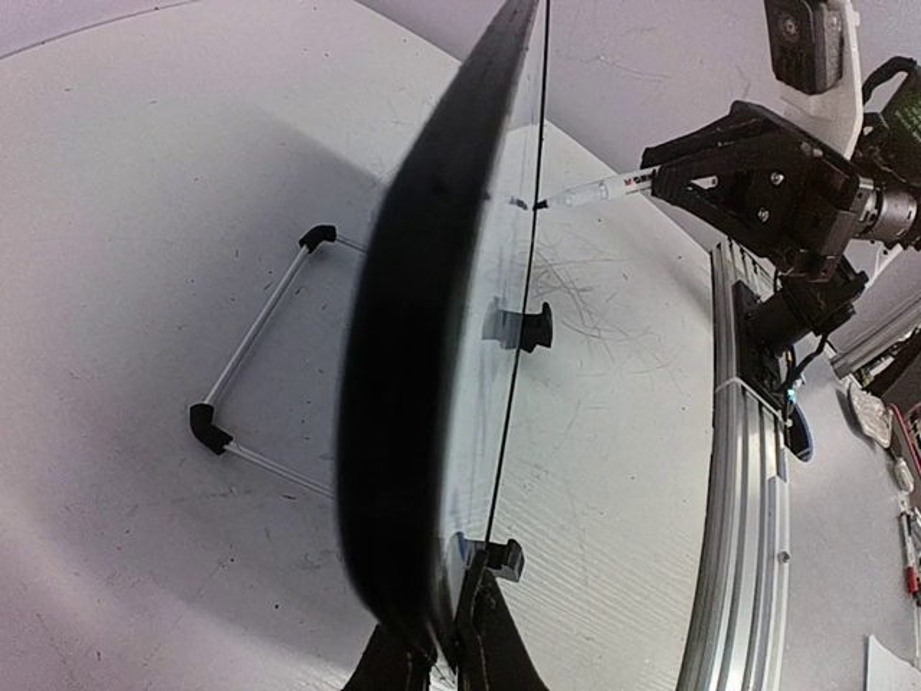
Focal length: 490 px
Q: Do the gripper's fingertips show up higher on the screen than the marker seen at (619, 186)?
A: No
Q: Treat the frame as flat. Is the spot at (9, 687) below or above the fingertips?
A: Below
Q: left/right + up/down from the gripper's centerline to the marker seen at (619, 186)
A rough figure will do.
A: Right 80mm, then up 59mm
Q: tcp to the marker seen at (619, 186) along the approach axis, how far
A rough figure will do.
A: About 162mm
